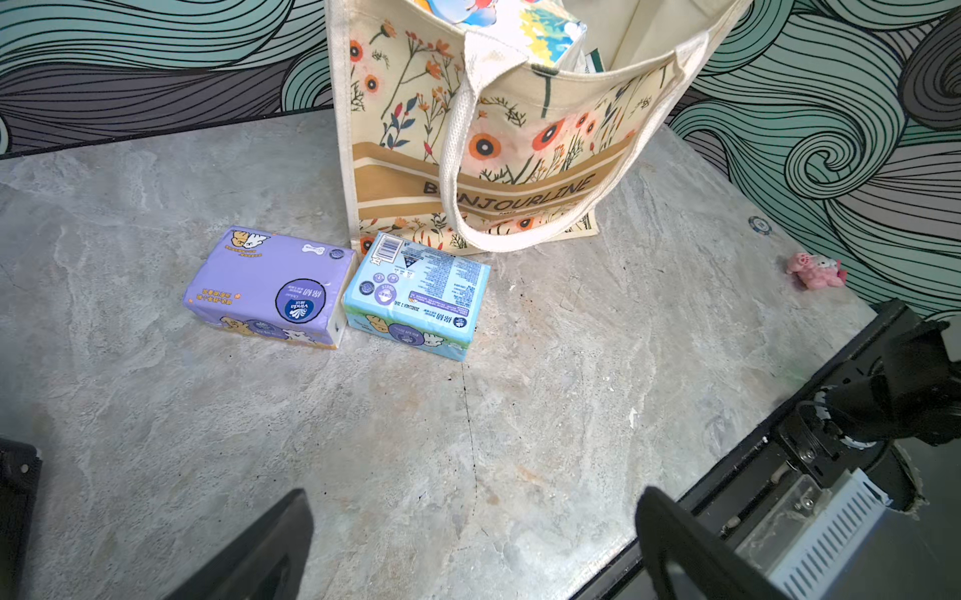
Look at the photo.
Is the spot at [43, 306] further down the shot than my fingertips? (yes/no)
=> No.
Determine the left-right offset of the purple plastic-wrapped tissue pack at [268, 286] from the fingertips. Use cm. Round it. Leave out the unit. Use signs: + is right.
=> -20
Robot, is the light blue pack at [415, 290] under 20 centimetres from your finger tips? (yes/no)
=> No.
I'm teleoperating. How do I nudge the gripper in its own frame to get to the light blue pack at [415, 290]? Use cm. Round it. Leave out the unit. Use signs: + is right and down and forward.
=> -6, +6, +26
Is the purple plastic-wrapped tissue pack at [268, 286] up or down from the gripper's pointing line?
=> down
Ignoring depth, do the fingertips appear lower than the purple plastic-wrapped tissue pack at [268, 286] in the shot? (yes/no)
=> Yes.
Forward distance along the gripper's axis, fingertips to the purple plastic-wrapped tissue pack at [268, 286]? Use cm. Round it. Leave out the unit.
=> 25
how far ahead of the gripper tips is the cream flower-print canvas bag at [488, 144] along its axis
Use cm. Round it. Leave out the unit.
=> 26
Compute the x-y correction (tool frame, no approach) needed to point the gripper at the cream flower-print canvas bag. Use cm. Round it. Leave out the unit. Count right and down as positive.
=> +1, -7
